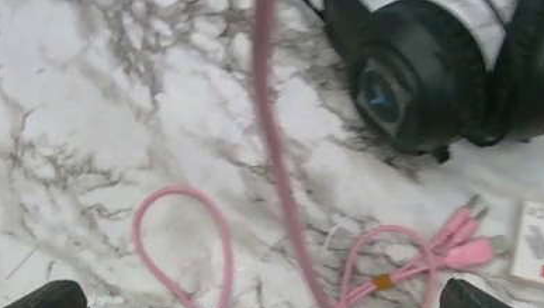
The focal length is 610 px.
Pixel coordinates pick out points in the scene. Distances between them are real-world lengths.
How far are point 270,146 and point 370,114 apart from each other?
78mm

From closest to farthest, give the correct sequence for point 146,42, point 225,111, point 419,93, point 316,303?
point 419,93 < point 316,303 < point 225,111 < point 146,42

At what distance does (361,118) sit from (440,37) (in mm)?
104

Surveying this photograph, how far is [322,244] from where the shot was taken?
417mm

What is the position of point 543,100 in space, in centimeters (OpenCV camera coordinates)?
(16.6, -3.2, 37.4)

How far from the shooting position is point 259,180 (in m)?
0.441

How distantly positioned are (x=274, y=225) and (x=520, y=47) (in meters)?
0.194

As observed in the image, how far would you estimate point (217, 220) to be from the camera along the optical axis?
42.9cm

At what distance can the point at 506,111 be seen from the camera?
38.4 centimetres

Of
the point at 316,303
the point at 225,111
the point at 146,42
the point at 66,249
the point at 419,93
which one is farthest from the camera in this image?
the point at 146,42

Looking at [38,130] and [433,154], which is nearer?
[433,154]

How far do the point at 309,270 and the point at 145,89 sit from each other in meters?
0.192

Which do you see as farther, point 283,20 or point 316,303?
point 283,20

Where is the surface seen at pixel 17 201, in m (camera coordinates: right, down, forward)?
(-0.185, 0.035, 0.444)

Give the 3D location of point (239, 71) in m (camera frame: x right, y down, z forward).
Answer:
(-0.025, -0.063, 0.483)

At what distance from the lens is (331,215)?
1.398ft

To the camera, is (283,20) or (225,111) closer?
(225,111)

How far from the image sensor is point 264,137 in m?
0.456

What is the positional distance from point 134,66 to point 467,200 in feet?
0.895

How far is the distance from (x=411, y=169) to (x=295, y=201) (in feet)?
0.283

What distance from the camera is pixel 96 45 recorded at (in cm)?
50.0

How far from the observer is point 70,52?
49.9cm

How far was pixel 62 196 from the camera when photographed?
444 mm
